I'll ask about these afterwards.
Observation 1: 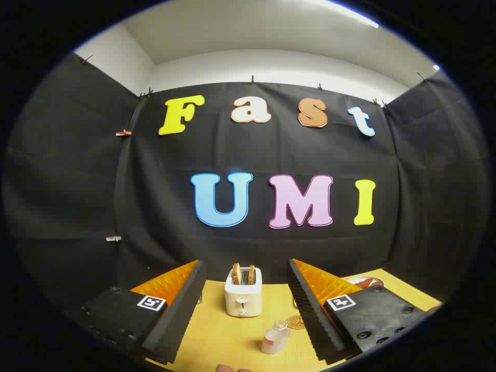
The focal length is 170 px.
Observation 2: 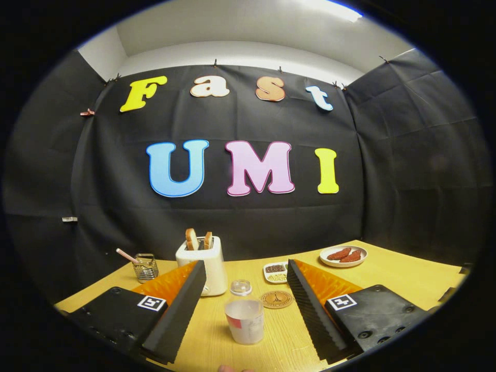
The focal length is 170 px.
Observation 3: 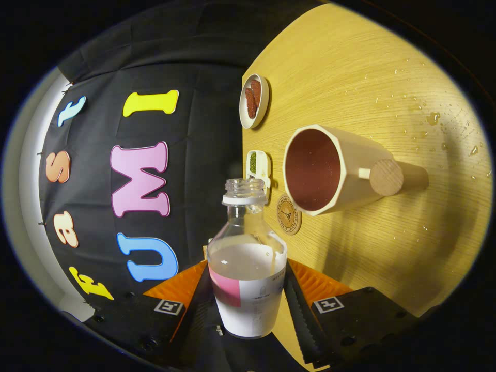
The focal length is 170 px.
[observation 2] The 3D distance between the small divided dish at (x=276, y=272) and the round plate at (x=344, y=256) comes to 28.6cm.
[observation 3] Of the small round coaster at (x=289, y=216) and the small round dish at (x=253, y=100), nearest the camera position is the small round coaster.
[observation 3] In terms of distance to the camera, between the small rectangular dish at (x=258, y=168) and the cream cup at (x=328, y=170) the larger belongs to the small rectangular dish.
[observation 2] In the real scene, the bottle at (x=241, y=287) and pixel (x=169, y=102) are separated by 102.2cm, point to point.
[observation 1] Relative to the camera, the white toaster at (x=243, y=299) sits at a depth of 40.9cm.
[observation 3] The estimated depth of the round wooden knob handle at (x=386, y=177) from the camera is 6.6cm.
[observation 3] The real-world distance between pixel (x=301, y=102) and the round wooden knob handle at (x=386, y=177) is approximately 31.2cm.
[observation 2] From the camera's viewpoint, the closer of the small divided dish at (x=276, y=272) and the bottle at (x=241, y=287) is the bottle.
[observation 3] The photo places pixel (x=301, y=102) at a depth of 30.5cm.
